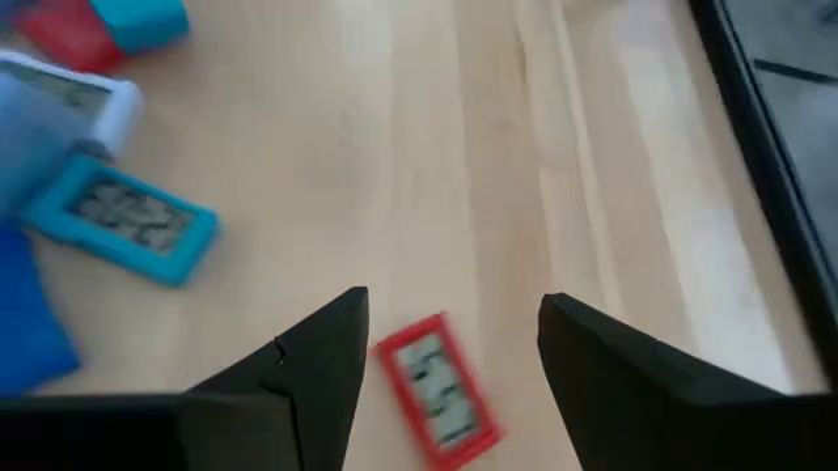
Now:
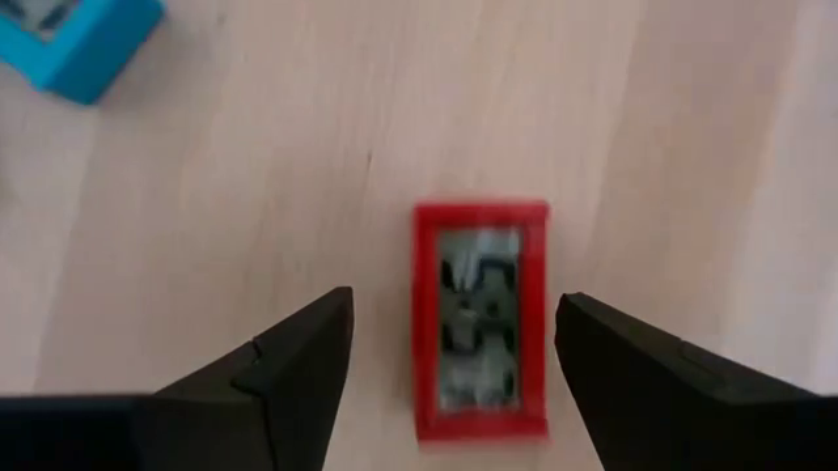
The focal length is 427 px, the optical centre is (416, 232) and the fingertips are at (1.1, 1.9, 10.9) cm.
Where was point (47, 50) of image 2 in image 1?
[169, 260]
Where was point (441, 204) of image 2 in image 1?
[394, 334]
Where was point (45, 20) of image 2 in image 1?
[162, 244]
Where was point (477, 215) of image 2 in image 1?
[413, 332]
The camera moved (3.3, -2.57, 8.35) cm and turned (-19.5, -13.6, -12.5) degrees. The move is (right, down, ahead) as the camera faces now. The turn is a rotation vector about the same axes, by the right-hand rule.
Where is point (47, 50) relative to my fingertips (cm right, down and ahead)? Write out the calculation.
Same point in image 1: (169, 260)
Lens distortion: small
Corrected for the turn = (169, 260) rotated by (19.5, 13.6, 12.5) degrees = (296, 75)
Parallax in x = 296 - 47 = 249 px
Pixels from centre = 296 - 416 = -120 px
Depth = (focal length * move right - pixels from centre * move ahead) / parallax = (427 * 3.3 - (-120) * 8.35) / 249 = (1409.1 - (-1002)) / 249 = 2411.1 / 249 = 9.7 cm
Right of the camera = (x - centre x) * depth / focal length = (47 - 416) * 9.7 / 427 = -8.4 cm
Down from the camera = (y - centre y) * depth / focal length = (50 - 232) * 9.7 / 427 = -4.1 cm
Offset = (right, down, depth) - fingertips = (-8.4, -4.1, 9.7) - (1.1, 1.9, 10.9) = (-9.5, -6.0, -1.2) cm
Between the fingers? no
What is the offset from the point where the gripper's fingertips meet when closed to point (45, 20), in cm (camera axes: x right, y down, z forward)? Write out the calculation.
Same point in image 1: (162, 244)
Lens distortion: small
Corrected for the turn = (162, 244) rotated by (19.5, 13.6, 12.5) degrees = (291, 57)
Parallax in x = 291 - 45 = 246 px
Pixels from centre = 291 - 416 = -125 px
Depth = (focal length * move right - pixels from centre * move ahead) / parallax = (427 * 3.3 - (-125) * 8.35) / 246 = (1409.1 - (-1043.75)) / 246 = 2452.85 / 246 = 10.0 cm
Right of the camera = (x - centre x) * depth / focal length = (45 - 416) * 10.0 / 427 = -8.7 cm
Down from the camera = (y - centre y) * depth / focal length = (20 - 232) * 10.0 / 427 = -5.0 cm
Offset = (right, down, depth) - fingertips = (-8.7, -5.0, 10.0) - (1.1, 1.9, 10.9) = (-9.8, -6.9, -0.9) cm
Between the fingers? no
